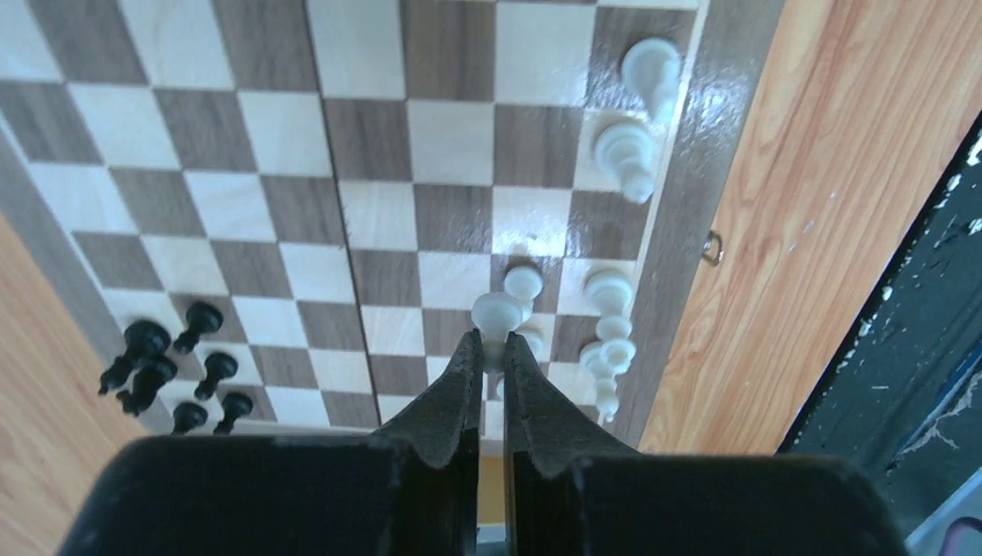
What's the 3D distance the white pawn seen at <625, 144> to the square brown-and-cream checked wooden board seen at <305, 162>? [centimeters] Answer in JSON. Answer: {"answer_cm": 11.5}
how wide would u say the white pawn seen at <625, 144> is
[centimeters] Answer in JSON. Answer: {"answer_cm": 1.8}
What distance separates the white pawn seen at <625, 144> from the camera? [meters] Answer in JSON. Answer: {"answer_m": 0.165}
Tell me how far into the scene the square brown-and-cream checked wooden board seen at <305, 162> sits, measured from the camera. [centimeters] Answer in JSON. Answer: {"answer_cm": 18.4}
